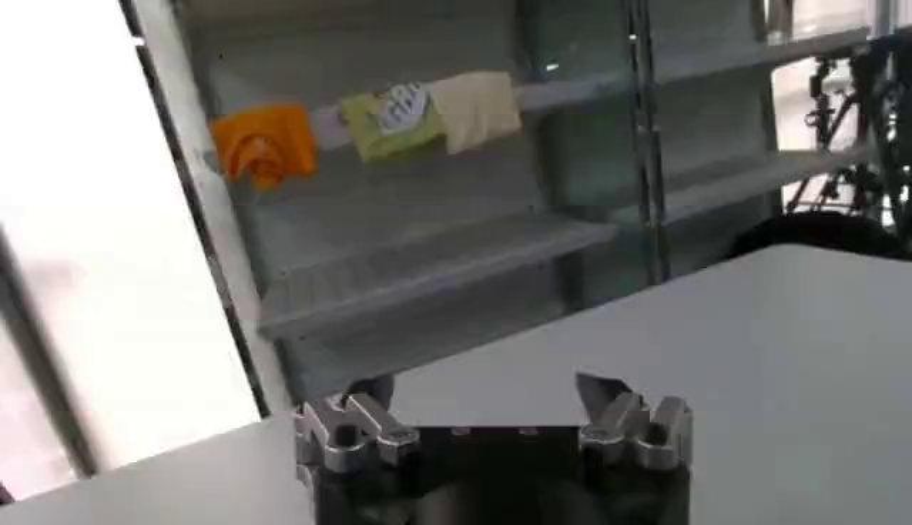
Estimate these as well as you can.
1. Let me know whether the cloth at column 264, row 137 exceeds 30 cm in width.
no
